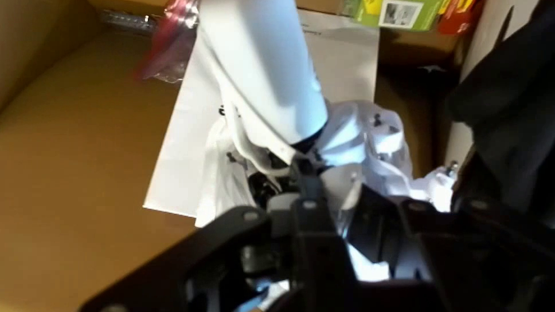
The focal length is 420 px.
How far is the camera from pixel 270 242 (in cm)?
12.2

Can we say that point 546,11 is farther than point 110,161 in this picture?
No

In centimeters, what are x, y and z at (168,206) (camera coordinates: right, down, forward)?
(-11.5, 5.4, 43.7)

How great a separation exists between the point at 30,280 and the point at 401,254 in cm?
45.6

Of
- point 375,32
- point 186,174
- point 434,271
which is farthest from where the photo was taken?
point 375,32

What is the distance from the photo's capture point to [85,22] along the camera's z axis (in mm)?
644

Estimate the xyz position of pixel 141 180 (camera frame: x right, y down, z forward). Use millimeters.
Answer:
(-158, 29, 478)

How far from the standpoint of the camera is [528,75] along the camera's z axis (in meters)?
0.28

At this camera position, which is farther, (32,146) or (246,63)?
(32,146)

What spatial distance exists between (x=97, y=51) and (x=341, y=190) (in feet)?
1.88

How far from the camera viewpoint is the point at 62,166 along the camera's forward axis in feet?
1.62

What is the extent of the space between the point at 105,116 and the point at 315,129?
17.04 inches

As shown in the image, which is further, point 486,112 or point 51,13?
point 51,13

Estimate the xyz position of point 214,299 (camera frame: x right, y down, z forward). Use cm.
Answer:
(-1.7, 3.7, 10.9)

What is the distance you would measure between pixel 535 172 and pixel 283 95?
0.20 metres

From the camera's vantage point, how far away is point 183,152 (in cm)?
46.0

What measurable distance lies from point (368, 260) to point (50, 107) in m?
0.53

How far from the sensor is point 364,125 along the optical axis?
179 mm

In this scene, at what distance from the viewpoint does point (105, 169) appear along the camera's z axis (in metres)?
0.49

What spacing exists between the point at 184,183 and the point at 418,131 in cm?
28.8

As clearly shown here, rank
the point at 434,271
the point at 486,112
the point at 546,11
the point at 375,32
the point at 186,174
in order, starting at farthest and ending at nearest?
the point at 375,32 > the point at 186,174 > the point at 486,112 > the point at 546,11 > the point at 434,271

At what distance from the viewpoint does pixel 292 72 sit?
0.16 meters

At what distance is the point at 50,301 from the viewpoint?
1.403 feet
